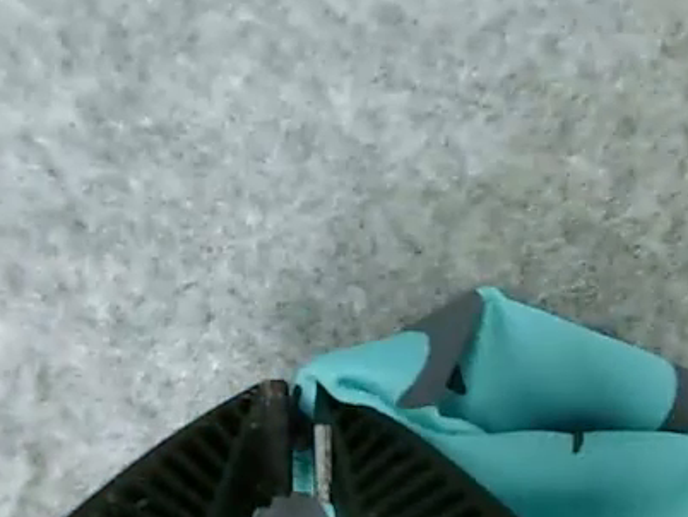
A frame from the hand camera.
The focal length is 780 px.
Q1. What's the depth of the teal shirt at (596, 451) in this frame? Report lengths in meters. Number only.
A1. 0.124

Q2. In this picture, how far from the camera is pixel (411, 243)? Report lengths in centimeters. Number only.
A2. 12.5

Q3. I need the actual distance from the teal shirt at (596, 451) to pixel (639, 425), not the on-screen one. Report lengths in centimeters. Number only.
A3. 0.8

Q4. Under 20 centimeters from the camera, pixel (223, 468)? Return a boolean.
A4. True

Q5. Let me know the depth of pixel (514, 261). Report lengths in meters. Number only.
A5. 0.127

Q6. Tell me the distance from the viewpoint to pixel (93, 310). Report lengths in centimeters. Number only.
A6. 12.3

